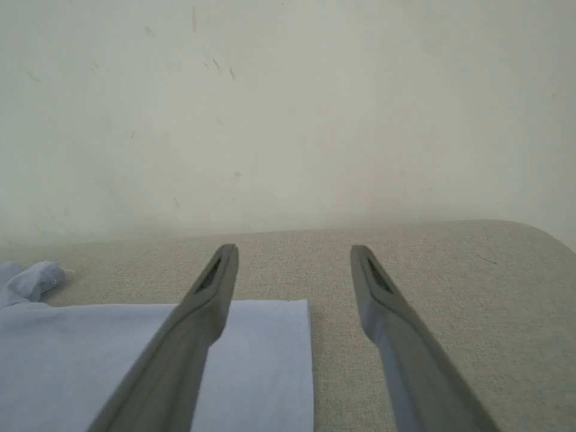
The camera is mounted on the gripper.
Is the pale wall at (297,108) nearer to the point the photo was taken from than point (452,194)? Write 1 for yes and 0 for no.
1
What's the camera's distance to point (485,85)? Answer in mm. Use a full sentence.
The distance between the lens and point (485,85) is 395 mm.
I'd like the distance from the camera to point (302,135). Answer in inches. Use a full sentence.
The distance between the lens and point (302,135) is 18 in.
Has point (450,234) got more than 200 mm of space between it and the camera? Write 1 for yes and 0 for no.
1
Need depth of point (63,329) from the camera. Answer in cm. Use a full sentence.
The estimated depth of point (63,329) from the camera is 30 cm.
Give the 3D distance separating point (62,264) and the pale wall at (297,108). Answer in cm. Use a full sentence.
The vector from point (62,264) to the pale wall at (297,108) has a length of 39 cm.
